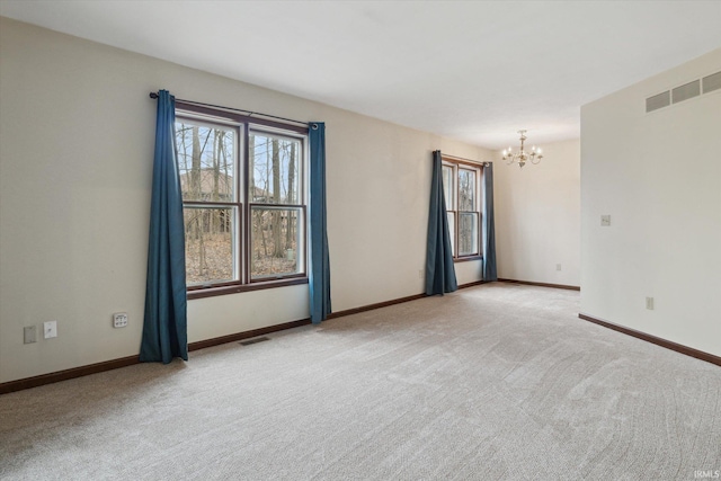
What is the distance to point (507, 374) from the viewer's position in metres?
2.97

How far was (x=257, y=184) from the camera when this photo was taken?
4.11 m

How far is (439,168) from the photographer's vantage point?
20.4 ft

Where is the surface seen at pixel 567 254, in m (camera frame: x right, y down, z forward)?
(3.81, 0.25, 6.81)

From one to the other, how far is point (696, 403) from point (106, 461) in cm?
359

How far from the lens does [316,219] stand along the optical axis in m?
4.39

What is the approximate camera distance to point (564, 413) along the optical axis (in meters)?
2.34

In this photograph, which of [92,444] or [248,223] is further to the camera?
[248,223]

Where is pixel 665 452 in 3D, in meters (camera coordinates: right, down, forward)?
(1.60, 1.11, 1.94)

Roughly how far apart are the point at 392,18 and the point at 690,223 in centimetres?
325

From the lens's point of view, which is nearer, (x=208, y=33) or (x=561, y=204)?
(x=208, y=33)

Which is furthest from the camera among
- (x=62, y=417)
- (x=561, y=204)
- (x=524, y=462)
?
(x=561, y=204)

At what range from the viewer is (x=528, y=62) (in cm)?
348

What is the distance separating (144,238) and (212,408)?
1707 mm

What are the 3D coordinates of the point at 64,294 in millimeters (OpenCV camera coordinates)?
(-2338, 427, 2924)

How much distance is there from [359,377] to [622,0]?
3279mm

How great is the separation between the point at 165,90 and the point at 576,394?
4.12 metres

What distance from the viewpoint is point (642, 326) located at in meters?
3.94

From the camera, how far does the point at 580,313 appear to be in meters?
4.76

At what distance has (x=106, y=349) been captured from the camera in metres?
3.12

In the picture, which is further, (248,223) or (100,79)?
(248,223)

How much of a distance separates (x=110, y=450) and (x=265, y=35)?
118 inches

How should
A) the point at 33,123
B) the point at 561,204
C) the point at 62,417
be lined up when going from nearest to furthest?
the point at 62,417, the point at 33,123, the point at 561,204
